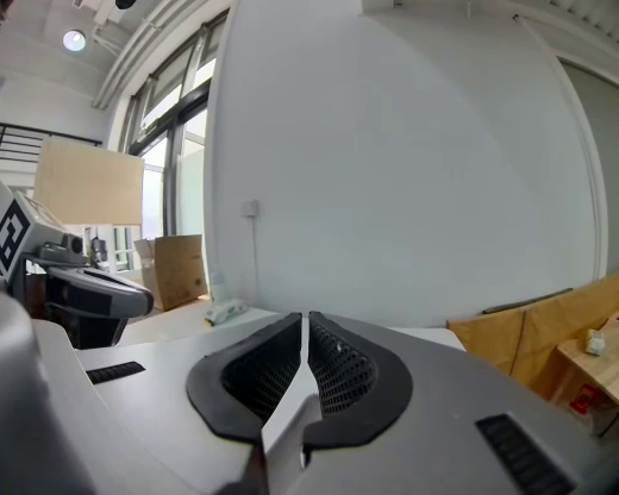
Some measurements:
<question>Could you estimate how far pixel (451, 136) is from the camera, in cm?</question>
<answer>Close to 53.4 cm.</answer>
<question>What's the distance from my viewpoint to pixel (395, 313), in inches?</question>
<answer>Its depth is about 27.1 in.</answer>
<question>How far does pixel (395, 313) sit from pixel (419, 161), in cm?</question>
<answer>It comes to 61.9 cm.</answer>
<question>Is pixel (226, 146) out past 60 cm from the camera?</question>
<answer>yes</answer>
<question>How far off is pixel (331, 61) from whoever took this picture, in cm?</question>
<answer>63.2 cm or so.</answer>
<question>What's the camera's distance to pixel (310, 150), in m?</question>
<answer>0.742 m.</answer>
